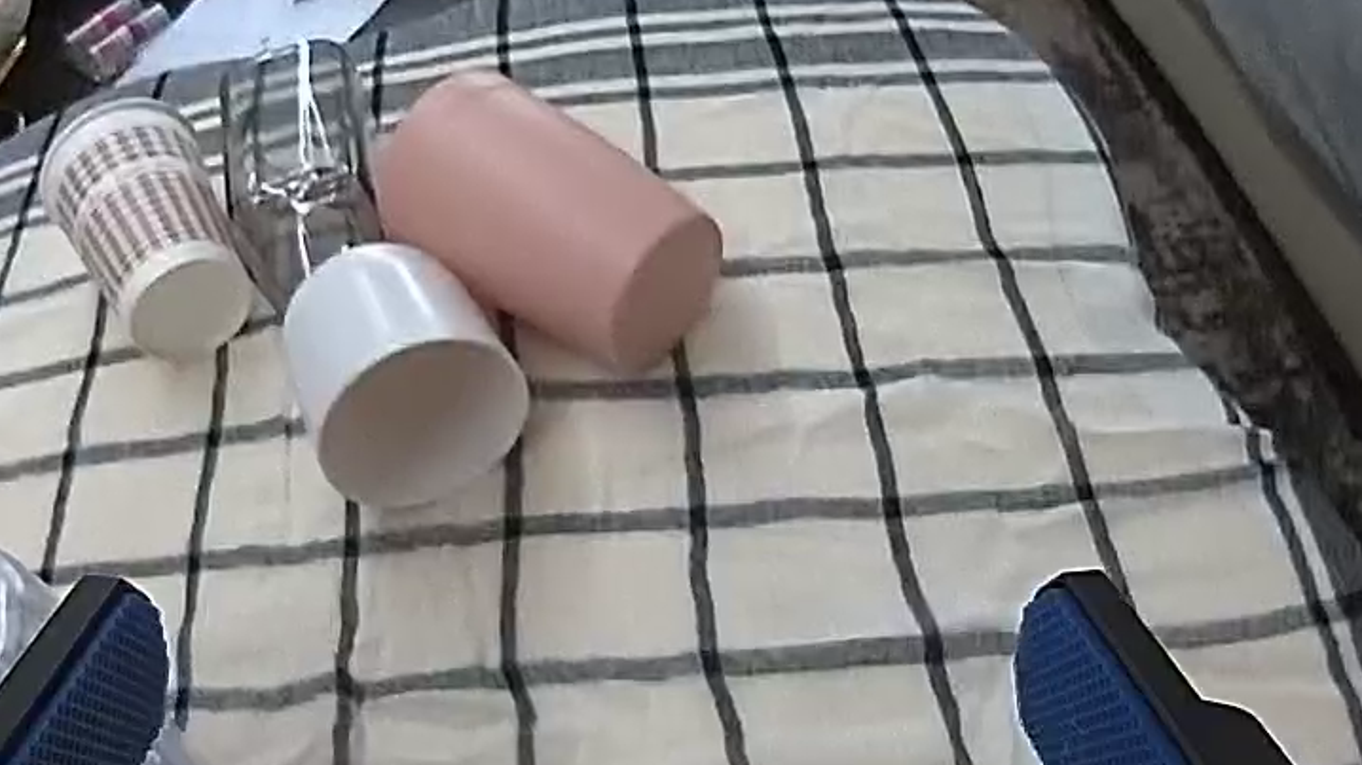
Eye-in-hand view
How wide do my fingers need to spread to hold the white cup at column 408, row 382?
about 2.4 inches
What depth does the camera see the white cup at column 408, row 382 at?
about 13.2 inches
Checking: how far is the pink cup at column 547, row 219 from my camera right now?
about 14.4 inches
